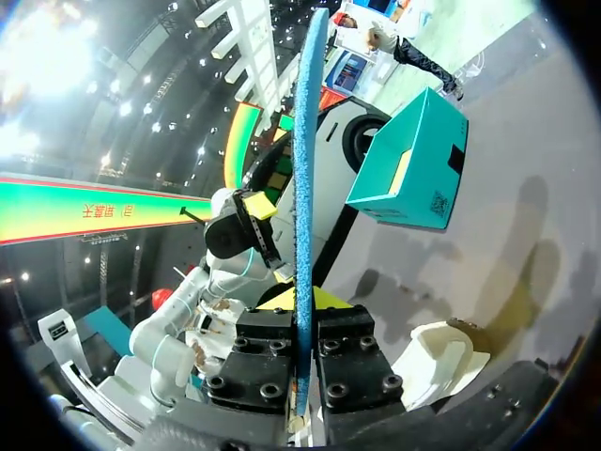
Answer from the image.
Which one is deeper in the image, the point at (355, 132) or the point at (422, 159)?
The point at (355, 132).
I'm trying to figure out if the point at (417, 159) or the point at (285, 102) is closer to the camera. Which?
The point at (417, 159).
Where along the depth axis is the point at (166, 145), counting from the camera? Round it.
463 cm.
Order the point at (415, 235) and the point at (247, 324) by distance to the camera: which is closest?
The point at (247, 324).
Based on this photo, what's the distance between the point at (166, 145) and the point at (247, 324)? Round it.
651 cm.
How far would I have to move to get from the point at (417, 159) to the point at (285, 102) in a straight line? Round it.
732 cm.
Work out how far the point at (422, 159) is from the point at (355, 132). Round it.
259 cm.
